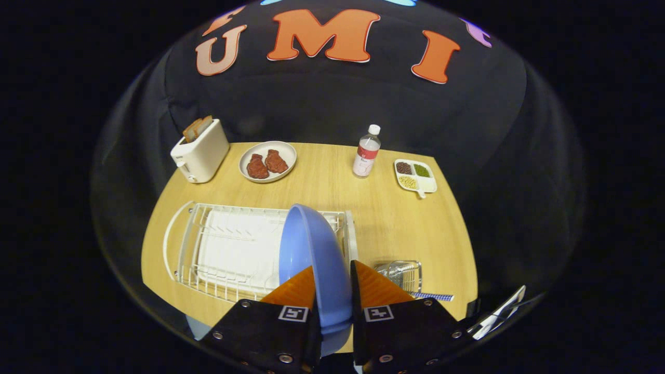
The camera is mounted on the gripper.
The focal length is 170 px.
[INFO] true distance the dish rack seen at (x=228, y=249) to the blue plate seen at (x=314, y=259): 0.353 metres
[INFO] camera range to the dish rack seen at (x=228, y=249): 0.327 metres
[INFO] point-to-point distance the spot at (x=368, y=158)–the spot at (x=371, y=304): 0.405 metres
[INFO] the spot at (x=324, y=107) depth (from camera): 0.509 metres
